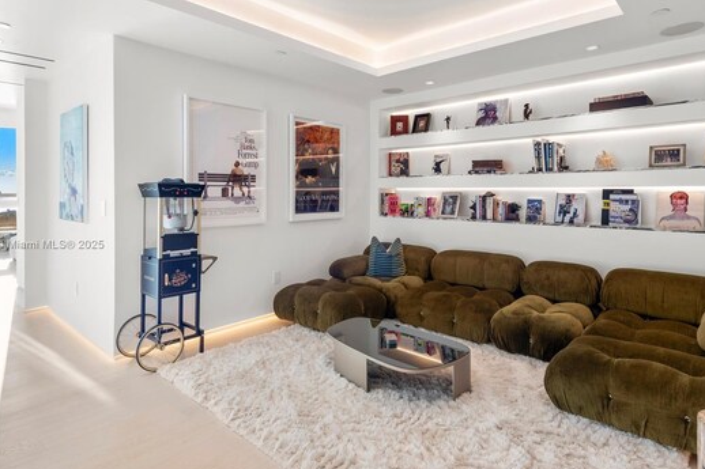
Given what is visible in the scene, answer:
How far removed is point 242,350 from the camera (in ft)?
12.6

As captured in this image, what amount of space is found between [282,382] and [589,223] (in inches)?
127

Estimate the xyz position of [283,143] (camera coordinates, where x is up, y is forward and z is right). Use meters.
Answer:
(0.98, 4.95, -0.74)

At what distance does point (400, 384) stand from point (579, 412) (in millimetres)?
1134

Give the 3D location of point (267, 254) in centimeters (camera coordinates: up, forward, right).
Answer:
(-22, 485, -90)

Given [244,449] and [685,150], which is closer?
[244,449]

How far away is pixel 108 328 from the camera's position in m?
3.84

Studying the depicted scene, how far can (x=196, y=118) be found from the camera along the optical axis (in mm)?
4172

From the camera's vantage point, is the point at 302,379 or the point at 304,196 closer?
the point at 302,379

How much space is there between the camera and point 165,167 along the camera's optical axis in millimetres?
4021

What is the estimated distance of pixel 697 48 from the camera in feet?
11.6

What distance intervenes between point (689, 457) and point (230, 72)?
178 inches

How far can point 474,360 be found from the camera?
11.7ft

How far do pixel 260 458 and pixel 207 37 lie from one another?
10.2 feet

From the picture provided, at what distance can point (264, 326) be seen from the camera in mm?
4587

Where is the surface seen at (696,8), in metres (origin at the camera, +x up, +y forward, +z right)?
(1.53, 3.04, 2.32)

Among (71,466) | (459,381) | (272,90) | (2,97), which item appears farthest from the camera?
(2,97)

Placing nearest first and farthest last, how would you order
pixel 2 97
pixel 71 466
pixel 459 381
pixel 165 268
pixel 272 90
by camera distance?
pixel 71 466, pixel 459 381, pixel 165 268, pixel 272 90, pixel 2 97

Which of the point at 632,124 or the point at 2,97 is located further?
the point at 2,97

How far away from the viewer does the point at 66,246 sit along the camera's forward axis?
4.76 metres

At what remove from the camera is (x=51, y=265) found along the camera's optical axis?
5.17 metres

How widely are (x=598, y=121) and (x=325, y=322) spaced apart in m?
3.09

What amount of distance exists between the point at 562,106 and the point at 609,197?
3.37ft
